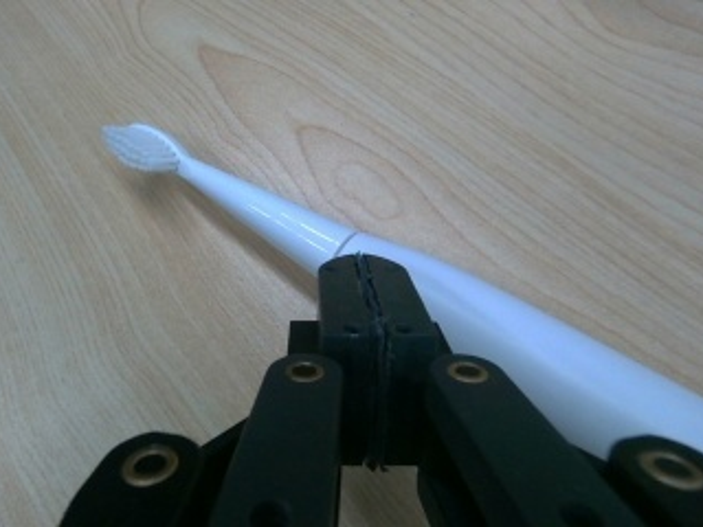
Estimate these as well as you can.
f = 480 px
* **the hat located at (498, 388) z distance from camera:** not in frame
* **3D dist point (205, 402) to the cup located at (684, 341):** not found
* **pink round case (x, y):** no pink round case visible
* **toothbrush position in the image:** (271, 220)
